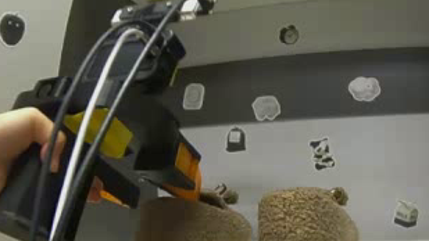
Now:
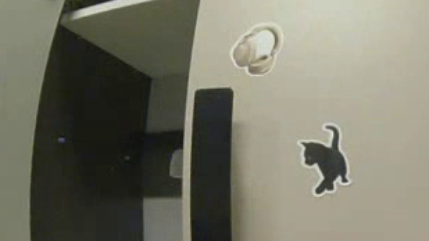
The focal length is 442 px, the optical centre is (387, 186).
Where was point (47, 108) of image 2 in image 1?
[68, 42]
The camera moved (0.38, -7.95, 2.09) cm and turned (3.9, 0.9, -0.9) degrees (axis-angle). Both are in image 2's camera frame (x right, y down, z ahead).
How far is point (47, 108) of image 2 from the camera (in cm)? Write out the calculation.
In image 1: (68, 42)
Lens distortion: too large to triangulate
Depth by eye: about 42.2 cm
